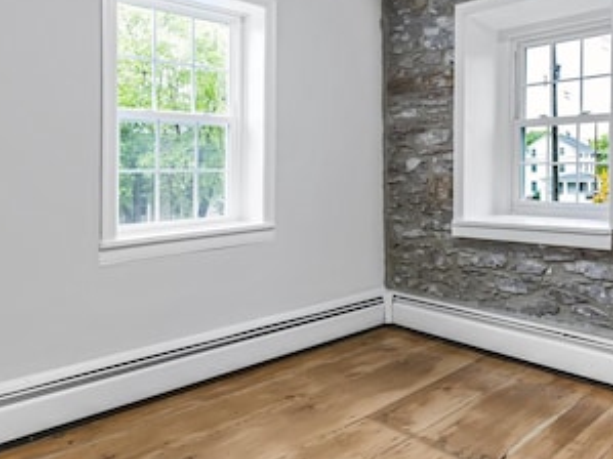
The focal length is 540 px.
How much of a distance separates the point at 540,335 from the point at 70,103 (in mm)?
2675

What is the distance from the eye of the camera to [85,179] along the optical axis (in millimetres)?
2664

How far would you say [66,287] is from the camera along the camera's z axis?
2.66 m

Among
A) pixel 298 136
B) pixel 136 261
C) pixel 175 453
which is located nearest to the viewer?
pixel 175 453

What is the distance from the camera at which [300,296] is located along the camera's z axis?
11.4ft

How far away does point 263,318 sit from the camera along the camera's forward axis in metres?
3.30

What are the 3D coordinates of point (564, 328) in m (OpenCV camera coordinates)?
(1.44, 0.55, 2.88)

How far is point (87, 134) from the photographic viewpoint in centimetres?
265

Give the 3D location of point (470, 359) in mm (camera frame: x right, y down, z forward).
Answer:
(993, 764, 3197)

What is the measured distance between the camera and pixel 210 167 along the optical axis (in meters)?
3.28

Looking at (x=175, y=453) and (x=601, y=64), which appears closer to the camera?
(x=175, y=453)

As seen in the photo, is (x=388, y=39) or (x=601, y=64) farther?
(x=388, y=39)

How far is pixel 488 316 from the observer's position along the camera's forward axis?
3260 millimetres

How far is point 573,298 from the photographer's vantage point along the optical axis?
285cm

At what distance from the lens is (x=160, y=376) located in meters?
2.93

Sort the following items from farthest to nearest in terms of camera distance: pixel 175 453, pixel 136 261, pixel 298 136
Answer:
pixel 298 136 > pixel 136 261 > pixel 175 453

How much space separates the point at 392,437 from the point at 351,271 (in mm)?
1494

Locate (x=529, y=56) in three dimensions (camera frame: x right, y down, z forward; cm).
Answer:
(149, -115, 333)

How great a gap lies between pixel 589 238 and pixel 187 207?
2213 mm

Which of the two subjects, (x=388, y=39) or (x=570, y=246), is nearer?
(x=570, y=246)

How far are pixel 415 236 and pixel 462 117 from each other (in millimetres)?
888

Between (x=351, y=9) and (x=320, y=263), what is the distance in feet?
5.65

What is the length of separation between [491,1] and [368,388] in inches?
91.7
